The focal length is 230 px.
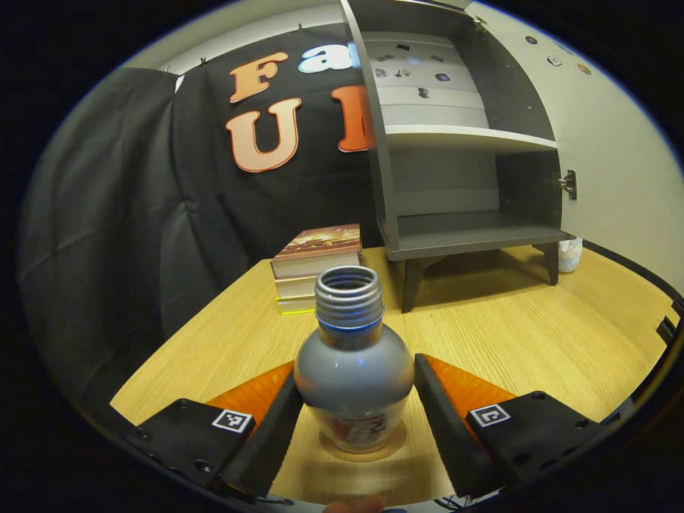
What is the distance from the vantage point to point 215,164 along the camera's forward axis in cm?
78.0

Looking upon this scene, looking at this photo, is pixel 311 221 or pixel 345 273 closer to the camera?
pixel 345 273

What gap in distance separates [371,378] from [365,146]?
0.758 m

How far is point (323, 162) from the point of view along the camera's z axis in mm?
726

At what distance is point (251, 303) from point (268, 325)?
127mm

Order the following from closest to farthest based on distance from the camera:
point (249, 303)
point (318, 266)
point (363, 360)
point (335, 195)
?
point (363, 360) < point (318, 266) < point (249, 303) < point (335, 195)

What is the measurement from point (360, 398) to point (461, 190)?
1.959ft

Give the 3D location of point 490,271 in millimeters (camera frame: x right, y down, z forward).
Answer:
(347, 40, 459)

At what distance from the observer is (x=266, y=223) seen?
0.845 meters

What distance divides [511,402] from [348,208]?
76.2 cm

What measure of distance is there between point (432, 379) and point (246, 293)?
0.560m

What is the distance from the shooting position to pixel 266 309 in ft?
1.555

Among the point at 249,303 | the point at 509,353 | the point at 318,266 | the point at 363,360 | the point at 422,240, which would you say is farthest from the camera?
the point at 249,303

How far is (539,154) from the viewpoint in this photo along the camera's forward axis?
11.70 inches

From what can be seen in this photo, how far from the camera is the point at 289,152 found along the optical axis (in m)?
0.728

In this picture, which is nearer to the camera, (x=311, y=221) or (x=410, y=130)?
(x=410, y=130)

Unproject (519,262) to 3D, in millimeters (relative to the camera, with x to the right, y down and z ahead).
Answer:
(456, 16, 467)

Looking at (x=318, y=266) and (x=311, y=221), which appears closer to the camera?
(x=318, y=266)

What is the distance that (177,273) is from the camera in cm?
70.4

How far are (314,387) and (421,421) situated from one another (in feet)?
0.576

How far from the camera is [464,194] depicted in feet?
1.728

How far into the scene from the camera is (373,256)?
2.315ft

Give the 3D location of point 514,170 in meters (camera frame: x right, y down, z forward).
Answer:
(0.419, -0.247, 0.412)
